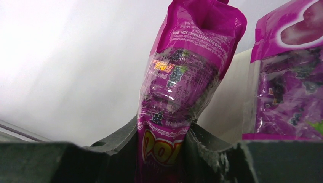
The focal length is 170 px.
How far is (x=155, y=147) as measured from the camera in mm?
91

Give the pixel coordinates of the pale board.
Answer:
(229, 103)

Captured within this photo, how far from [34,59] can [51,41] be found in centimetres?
6.6

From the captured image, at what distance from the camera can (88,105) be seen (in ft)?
1.43

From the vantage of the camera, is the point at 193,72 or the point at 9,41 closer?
the point at 193,72

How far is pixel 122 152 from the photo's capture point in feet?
0.22

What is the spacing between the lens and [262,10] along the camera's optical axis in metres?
0.34

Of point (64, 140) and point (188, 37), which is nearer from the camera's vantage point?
point (188, 37)

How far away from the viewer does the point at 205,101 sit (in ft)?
0.33

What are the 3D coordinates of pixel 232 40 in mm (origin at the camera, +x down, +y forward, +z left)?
(-33, 101, -43)

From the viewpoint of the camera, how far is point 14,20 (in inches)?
13.45

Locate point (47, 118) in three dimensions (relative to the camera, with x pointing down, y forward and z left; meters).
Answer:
(0.073, 0.462, 0.328)

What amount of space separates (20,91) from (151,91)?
0.49 meters

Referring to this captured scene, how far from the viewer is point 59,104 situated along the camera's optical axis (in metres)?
0.44

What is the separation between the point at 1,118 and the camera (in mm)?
471

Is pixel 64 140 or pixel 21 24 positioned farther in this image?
pixel 64 140

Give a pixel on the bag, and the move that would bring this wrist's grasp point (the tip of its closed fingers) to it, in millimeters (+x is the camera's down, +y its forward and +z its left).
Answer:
(182,76), offset (-27, -60, -11)

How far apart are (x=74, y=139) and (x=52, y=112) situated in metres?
0.10

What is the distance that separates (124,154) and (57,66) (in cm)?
40.1
